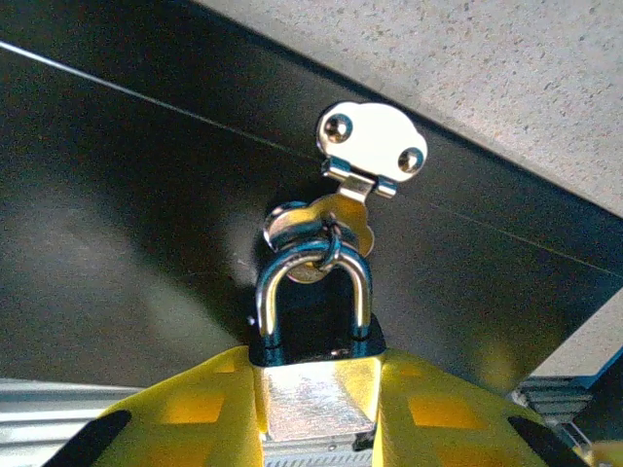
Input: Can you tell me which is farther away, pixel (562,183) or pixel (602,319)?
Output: pixel (602,319)
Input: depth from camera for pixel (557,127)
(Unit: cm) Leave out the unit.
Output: 30.7
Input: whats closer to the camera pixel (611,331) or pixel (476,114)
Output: pixel (476,114)
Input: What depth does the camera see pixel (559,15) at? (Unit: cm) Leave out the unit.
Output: 25.6
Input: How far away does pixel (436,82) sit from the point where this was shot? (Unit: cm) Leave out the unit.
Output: 25.8
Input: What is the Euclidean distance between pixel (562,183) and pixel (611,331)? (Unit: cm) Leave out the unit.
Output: 31.0
